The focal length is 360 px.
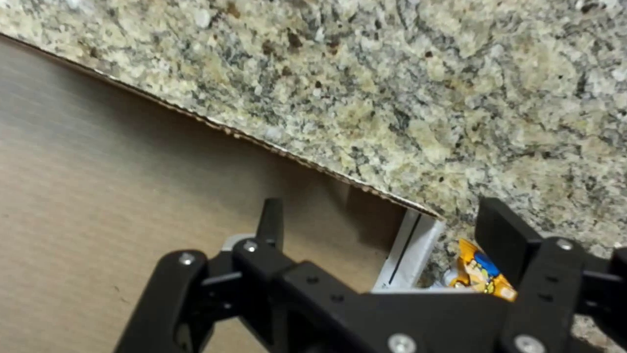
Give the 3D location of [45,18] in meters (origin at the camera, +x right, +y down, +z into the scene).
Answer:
(-0.153, -0.090, 0.204)

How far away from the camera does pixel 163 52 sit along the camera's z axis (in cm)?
20.8

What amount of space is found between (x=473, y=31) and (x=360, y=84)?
0.234 feet

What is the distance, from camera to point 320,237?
0.736ft

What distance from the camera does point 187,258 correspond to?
106mm

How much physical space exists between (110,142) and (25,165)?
5.4 cm

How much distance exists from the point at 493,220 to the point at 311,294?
0.315 ft

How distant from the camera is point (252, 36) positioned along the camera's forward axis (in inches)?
8.15

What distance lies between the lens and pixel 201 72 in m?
0.210

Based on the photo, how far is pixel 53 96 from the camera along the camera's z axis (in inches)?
8.27

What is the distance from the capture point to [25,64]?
8.15 inches

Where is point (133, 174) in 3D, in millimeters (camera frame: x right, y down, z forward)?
(-110, -2, 217)

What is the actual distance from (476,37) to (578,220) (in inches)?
5.13

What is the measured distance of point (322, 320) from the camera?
0.079 metres

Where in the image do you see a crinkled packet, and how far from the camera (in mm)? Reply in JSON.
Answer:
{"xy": [481, 273], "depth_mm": 208}
